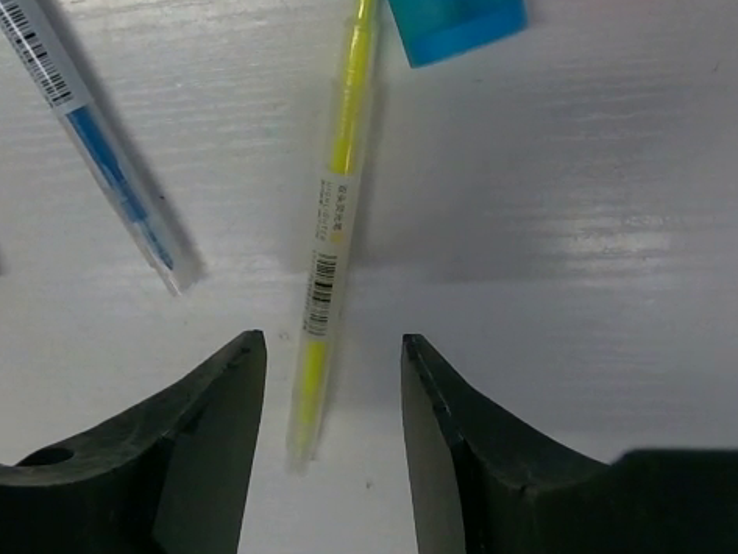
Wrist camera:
Please tell me whether the spot at (x=445, y=66) or the spot at (x=646, y=379) is farther from the camera. Format: JSON
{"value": "spot at (x=646, y=379)"}
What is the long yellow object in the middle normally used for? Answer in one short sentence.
It is normally used for marking or highlighting text.
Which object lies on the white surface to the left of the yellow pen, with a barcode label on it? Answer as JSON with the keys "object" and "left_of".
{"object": "blue pen", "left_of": "yellow pen"}
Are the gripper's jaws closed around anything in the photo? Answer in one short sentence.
No, the jaws are open and are not holding anything.
How far into the scene is the spot at (x=56, y=72), counting from the camera, in centimeters? No need to be exact. Format: JSON
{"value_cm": 14}
From the camera's point of view, is the yellow pen at pixel (x=337, y=195) more than 8 cm away? Format: JSON
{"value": true}
